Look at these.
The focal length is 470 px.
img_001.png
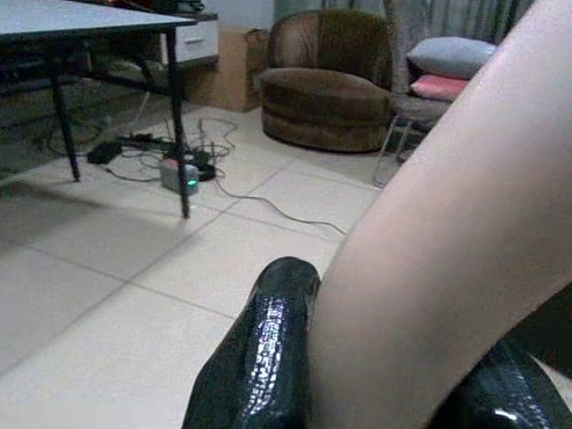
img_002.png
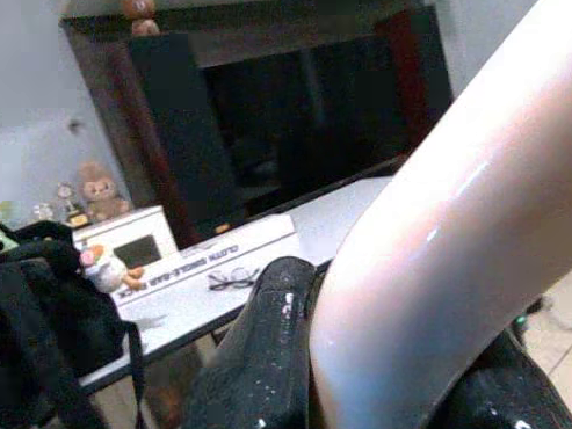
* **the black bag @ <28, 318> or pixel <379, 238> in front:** Pixel <379, 238>
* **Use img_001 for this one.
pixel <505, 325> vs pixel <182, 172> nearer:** Pixel <505, 325>
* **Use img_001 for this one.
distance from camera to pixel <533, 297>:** 5.6cm
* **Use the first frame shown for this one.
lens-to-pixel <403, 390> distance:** 5.9cm
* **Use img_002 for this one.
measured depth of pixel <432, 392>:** 6.0cm
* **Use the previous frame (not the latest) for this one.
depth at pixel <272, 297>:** 6.9cm
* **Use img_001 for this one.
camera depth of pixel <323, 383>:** 6.4cm
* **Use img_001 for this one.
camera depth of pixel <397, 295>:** 5.7cm
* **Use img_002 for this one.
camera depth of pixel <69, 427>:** 66.6cm
